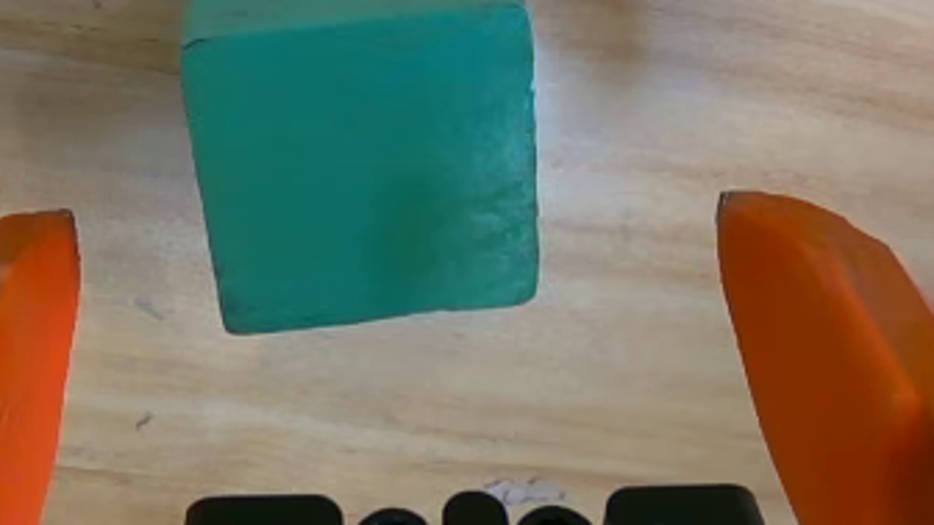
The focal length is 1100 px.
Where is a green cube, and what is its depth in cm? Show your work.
Pixel: (357, 68)
Opposite edges: (192, 146), (532, 108)
Span in pixels = sqrt((532 - 192)^2 + (146 - 108)^2) = 342 px
Real span: about 4.0 cm
Depth = focal length * real span / span in pixels = 1100 * 4.0 / 342 = 12.9 cm
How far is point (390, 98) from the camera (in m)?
0.126
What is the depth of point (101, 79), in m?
0.166
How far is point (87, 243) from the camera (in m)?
0.178
